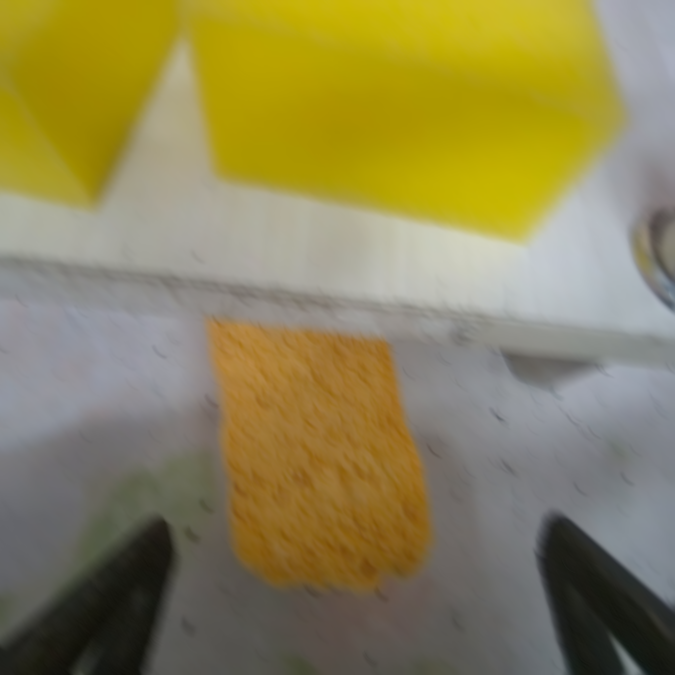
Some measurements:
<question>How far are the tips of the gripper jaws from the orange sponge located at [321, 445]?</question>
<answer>Distance from the fingertips to the orange sponge located at [321, 445]: 24 mm.</answer>
